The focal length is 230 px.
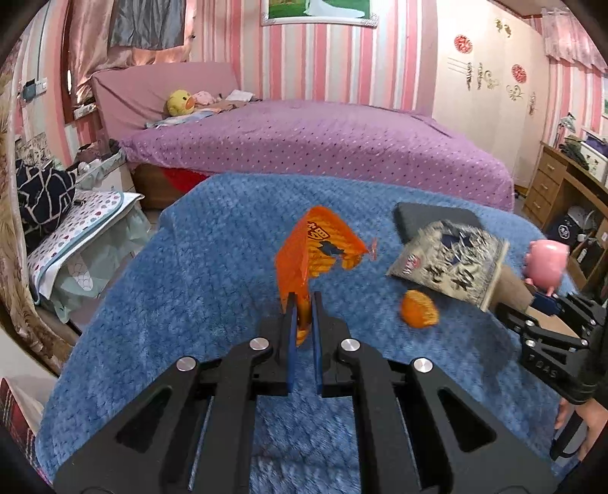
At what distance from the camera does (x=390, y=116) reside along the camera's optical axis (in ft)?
5.002

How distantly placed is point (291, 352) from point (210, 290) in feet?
0.564

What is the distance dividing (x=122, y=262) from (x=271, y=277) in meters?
0.554

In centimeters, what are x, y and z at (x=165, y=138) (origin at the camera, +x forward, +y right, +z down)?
(96.5, -70.4, -53.0)

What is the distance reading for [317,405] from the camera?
14.3 centimetres

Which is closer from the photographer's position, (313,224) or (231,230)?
(313,224)

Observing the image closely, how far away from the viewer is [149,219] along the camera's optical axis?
1.176 meters

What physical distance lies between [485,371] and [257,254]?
275mm

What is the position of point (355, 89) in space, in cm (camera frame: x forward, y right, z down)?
(226.1, 60.4, -176.4)

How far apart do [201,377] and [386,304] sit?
7.72 inches

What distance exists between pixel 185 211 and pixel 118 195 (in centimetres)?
37.1

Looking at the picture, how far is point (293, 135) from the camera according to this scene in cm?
88.1

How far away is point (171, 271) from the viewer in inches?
9.31

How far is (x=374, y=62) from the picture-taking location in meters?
2.002

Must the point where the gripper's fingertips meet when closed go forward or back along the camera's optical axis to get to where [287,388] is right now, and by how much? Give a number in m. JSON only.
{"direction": "back", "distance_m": 0.068}

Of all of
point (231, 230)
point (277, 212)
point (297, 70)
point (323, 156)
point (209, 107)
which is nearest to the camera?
point (231, 230)

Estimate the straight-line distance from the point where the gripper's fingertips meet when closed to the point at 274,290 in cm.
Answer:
10.2

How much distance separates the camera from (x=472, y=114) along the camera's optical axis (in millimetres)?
1615

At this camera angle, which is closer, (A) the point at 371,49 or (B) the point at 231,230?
(B) the point at 231,230

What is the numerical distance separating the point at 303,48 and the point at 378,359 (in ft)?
9.834

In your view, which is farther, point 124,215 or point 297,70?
point 297,70

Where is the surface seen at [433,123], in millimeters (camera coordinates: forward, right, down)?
(1463, 1014, -927)

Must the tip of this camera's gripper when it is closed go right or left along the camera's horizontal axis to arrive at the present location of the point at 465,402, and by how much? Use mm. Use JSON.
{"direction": "right", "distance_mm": 45}

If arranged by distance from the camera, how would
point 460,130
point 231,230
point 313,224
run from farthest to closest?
point 460,130, point 231,230, point 313,224

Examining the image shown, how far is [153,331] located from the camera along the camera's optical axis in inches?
6.94

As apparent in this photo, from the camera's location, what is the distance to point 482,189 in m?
0.794

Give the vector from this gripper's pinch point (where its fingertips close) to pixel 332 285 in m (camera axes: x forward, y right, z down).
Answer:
(0.106, 0.029, 0.010)
